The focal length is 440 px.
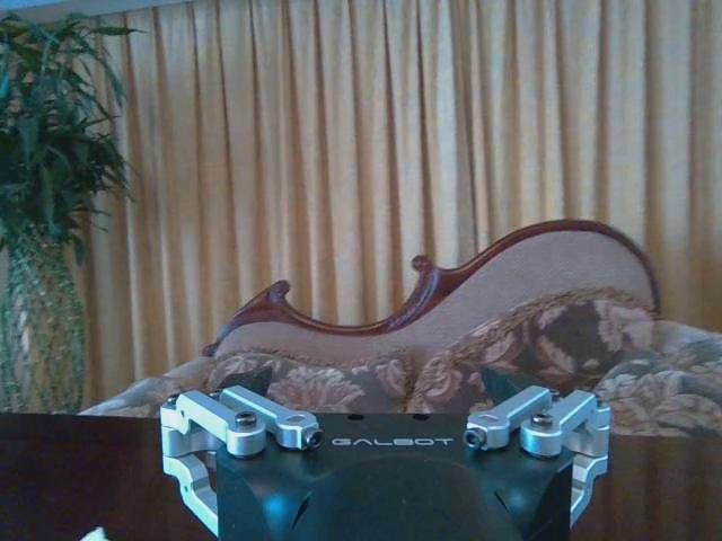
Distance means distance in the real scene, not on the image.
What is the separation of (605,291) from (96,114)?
2247 mm

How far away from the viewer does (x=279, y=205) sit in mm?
2282

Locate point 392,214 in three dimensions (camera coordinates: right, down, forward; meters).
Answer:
(0.173, -0.290, 2.180)

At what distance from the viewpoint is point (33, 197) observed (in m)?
1.709

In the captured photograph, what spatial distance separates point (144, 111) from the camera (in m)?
2.378

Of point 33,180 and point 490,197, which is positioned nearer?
point 33,180

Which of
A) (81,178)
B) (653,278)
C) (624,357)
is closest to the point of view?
(624,357)

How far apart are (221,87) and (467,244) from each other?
1505 millimetres

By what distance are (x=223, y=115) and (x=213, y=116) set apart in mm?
57

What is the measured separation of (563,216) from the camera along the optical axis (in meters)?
2.039

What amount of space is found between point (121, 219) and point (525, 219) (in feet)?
7.023

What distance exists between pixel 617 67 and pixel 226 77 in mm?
1889

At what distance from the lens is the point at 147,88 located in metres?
2.369

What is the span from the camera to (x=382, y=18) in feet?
6.991

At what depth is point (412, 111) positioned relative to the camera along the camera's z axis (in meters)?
2.104

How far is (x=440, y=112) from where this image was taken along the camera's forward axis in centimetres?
207.3

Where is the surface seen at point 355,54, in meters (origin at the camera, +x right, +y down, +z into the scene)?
(-0.005, -1.081, 2.166)

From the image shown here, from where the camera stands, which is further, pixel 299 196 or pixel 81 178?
pixel 299 196

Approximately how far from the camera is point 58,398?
1.946m

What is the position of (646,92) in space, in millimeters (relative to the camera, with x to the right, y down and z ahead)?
(1297, -809, 1959)

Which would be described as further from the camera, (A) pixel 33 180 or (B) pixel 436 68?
(B) pixel 436 68

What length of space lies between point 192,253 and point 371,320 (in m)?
1.047

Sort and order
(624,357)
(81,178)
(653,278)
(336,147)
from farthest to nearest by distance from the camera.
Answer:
(336,147), (81,178), (653,278), (624,357)
